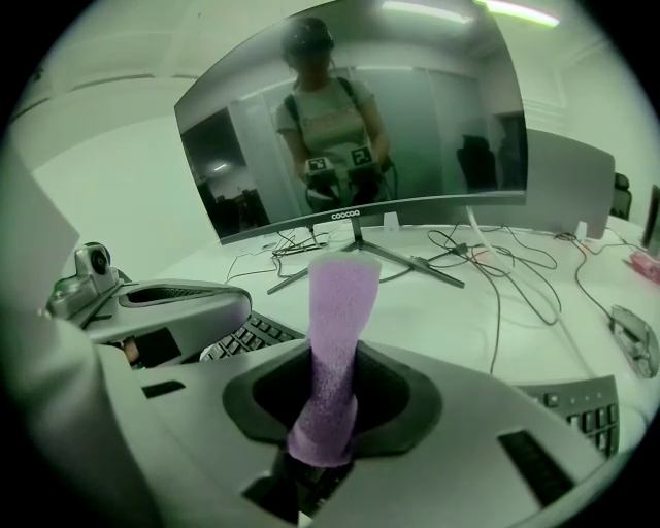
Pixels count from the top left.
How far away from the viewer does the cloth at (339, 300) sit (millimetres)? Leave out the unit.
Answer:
100
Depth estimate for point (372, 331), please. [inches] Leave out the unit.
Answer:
6.6
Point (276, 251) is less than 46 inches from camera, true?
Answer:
yes
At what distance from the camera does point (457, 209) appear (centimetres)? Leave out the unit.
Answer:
31.4
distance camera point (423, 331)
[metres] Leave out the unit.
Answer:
0.149
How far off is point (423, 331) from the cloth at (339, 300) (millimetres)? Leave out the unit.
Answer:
117
